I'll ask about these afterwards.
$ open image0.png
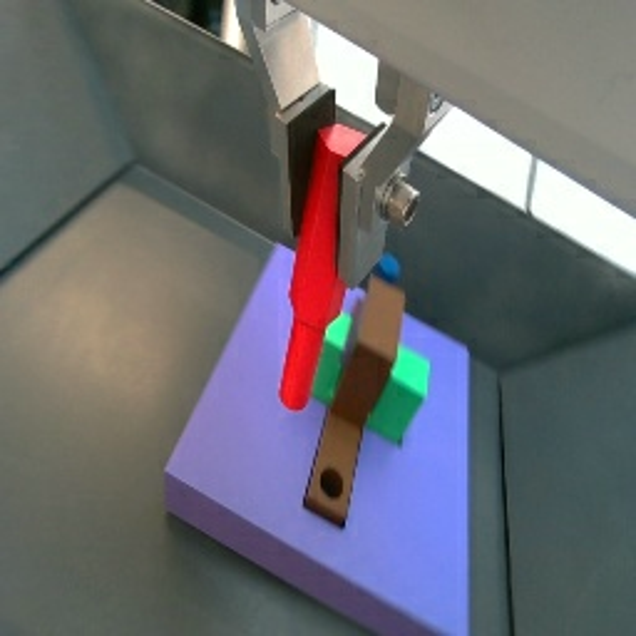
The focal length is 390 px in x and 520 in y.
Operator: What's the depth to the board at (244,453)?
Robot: approx. 29.5 cm
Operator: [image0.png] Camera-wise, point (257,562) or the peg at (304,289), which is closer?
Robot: the peg at (304,289)
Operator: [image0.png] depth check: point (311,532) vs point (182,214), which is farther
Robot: point (182,214)
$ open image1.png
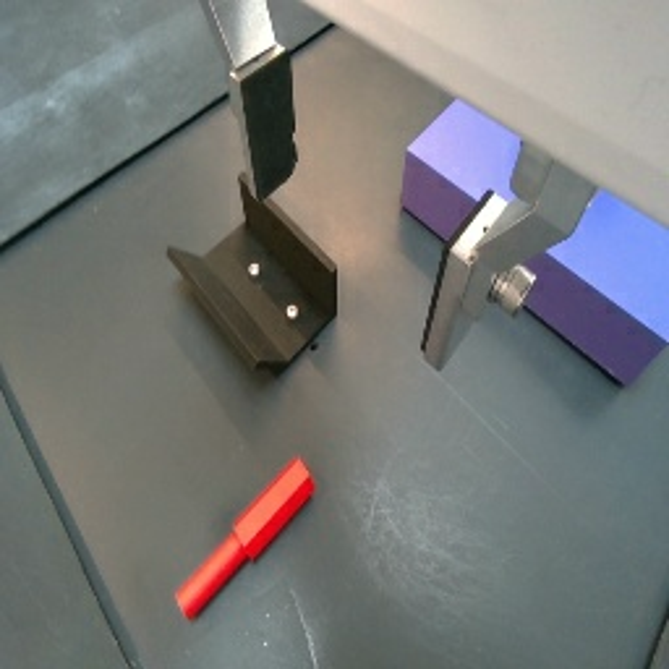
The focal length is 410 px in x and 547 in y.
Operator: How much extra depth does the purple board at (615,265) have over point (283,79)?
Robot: approx. 15.0 cm
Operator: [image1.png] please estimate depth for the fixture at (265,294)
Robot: approx. 36.0 cm
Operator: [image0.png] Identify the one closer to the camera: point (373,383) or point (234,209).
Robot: point (373,383)
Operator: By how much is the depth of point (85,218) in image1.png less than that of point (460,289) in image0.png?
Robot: 7.1 cm
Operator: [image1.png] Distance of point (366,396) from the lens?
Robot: approx. 32.6 cm
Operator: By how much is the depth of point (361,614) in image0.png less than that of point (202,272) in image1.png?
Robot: 6.1 cm
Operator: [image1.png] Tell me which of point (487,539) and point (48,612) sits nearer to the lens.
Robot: point (48,612)
